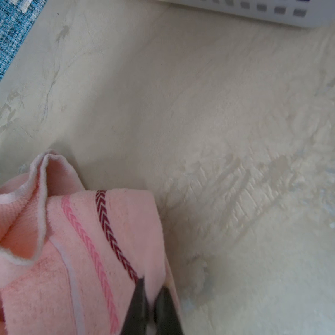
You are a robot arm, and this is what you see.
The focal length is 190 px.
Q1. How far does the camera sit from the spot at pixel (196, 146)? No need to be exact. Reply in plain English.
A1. Seen from the camera, the spot at pixel (196, 146) lies at a depth of 14 cm.

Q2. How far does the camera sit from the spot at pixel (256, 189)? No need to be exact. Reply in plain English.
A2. Seen from the camera, the spot at pixel (256, 189) lies at a depth of 13 cm.

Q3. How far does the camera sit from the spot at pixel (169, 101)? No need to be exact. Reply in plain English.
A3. Seen from the camera, the spot at pixel (169, 101) lies at a depth of 16 cm.

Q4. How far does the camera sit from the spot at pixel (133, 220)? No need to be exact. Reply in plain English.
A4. Seen from the camera, the spot at pixel (133, 220) lies at a depth of 11 cm.

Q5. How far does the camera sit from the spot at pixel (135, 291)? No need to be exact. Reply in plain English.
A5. Seen from the camera, the spot at pixel (135, 291) lies at a depth of 8 cm.

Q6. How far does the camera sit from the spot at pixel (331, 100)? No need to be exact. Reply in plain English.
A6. Seen from the camera, the spot at pixel (331, 100) lies at a depth of 12 cm.

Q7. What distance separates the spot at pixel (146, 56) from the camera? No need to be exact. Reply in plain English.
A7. The range from the camera to the spot at pixel (146, 56) is 17 cm.

